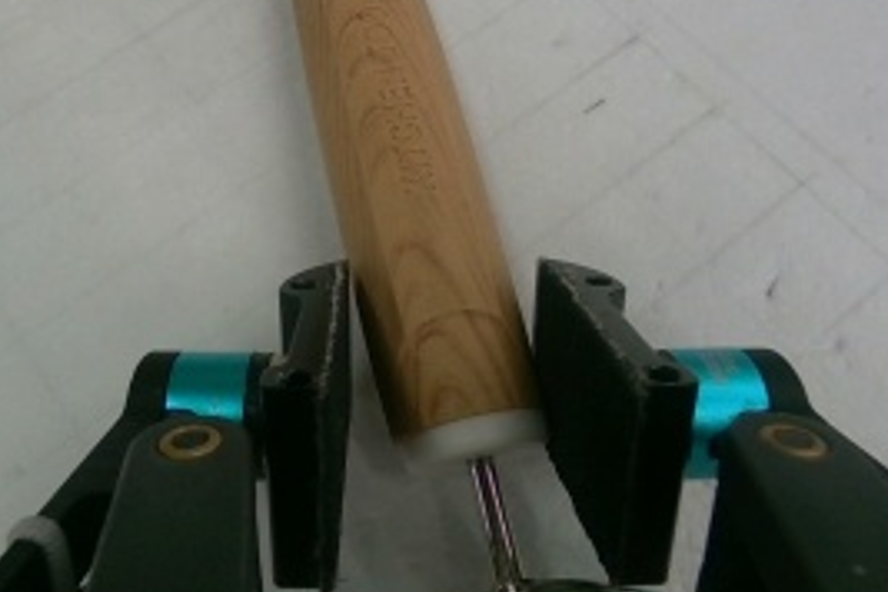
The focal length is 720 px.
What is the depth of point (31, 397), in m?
0.114
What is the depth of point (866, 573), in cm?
5.0
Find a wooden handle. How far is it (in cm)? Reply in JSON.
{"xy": [440, 310], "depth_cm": 9.6}
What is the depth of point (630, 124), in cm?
12.4
